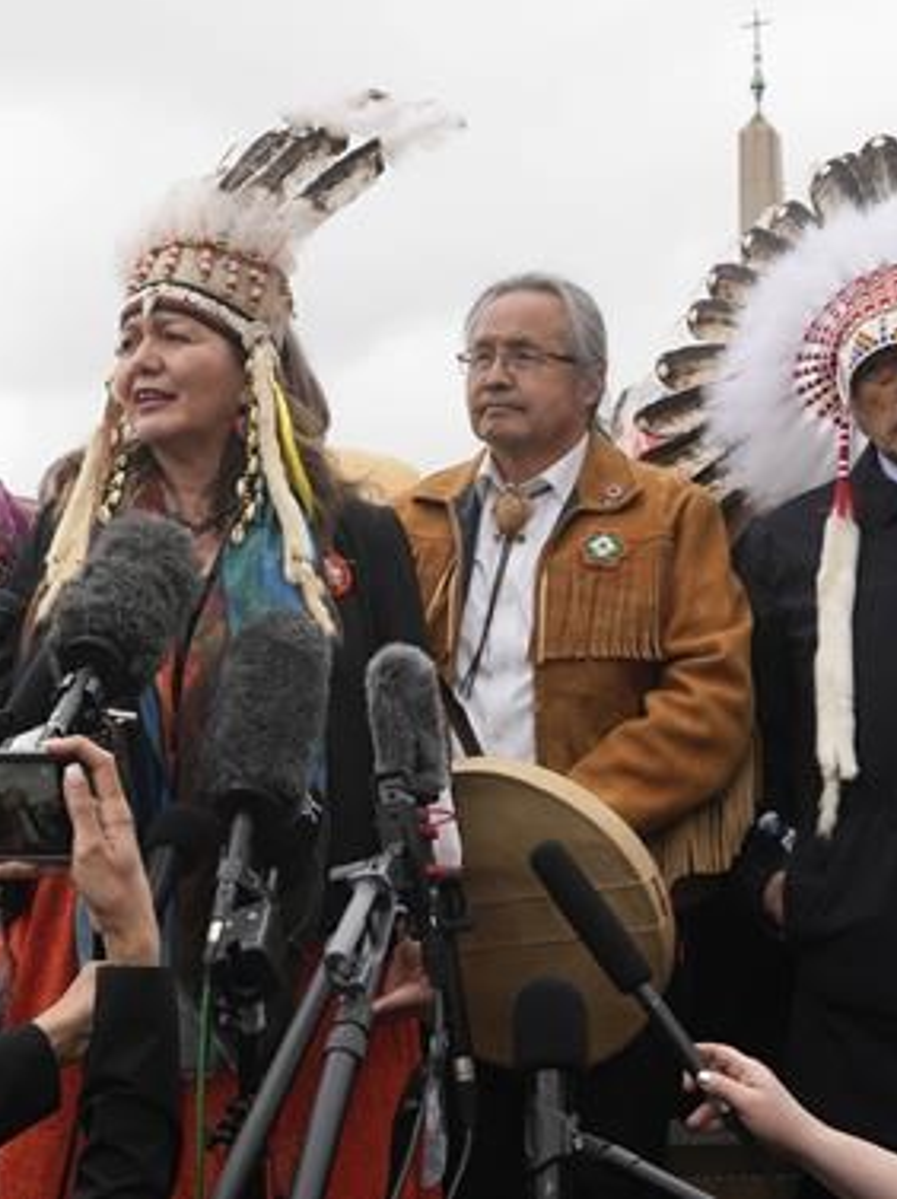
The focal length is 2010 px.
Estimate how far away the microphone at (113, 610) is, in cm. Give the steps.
Edges: (172, 520), (50, 734)
Real span parallel to the image plane ≈ 21.5 cm
Apparent span = √((172 - 50)² + (734 - 520)²) = 246 px
Depth = focal length · real span / apparent span = 2010 · 21.5 / 246 = 175.7 cm
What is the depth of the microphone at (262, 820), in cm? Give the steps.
Edges: (264, 615), (240, 981)
Real span parallel to the image plane ≈ 30.9 cm
Apparent span = √((264 - 240)² + (981 - 615)²) = 367 px
Depth = focal length · real span / apparent span = 2010 · 30.9 / 367 = 169.2 cm
